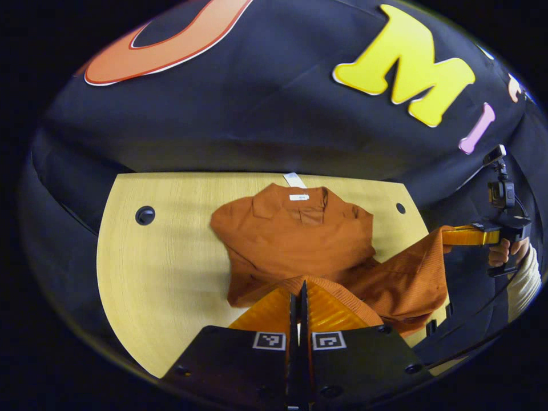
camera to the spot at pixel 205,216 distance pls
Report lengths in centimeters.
46.1
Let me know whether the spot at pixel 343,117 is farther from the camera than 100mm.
yes
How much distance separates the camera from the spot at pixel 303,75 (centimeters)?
22.2
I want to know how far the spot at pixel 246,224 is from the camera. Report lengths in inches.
18.2
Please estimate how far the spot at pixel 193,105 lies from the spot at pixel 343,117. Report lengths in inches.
11.9
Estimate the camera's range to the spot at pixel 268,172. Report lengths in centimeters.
55.0
